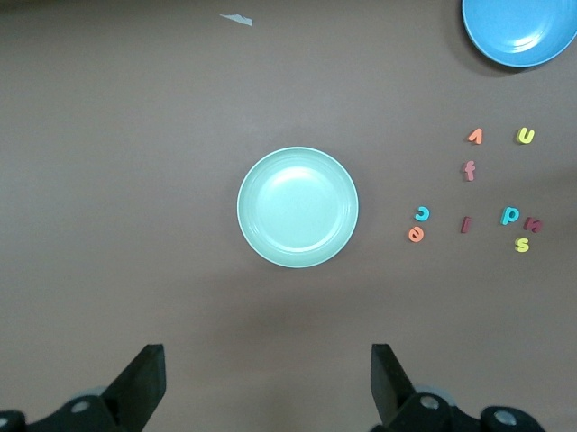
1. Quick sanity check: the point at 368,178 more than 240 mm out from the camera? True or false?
True
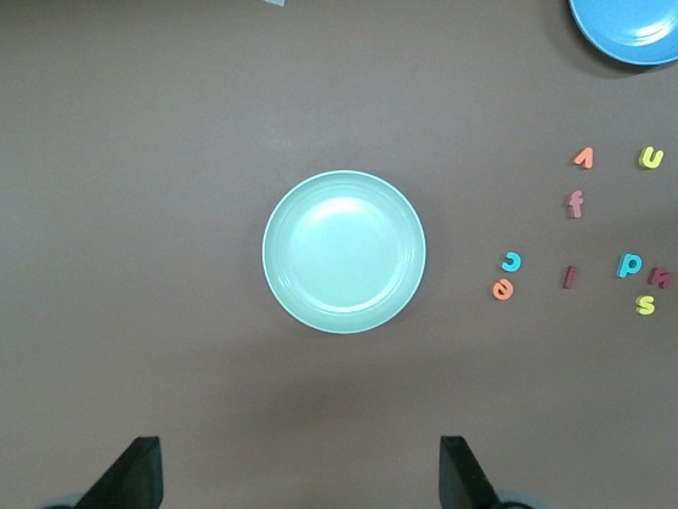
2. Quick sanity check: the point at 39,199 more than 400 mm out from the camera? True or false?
True
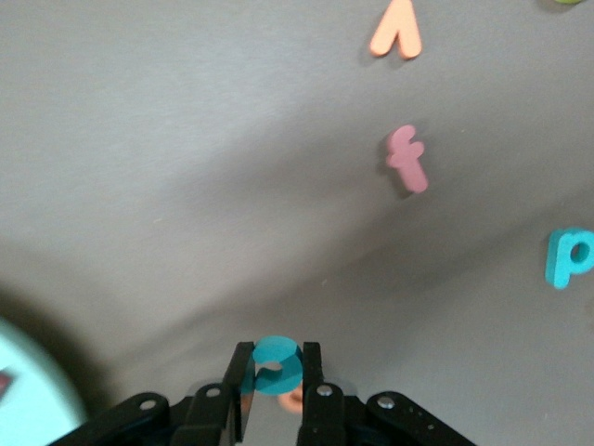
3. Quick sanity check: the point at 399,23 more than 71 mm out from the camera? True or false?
True
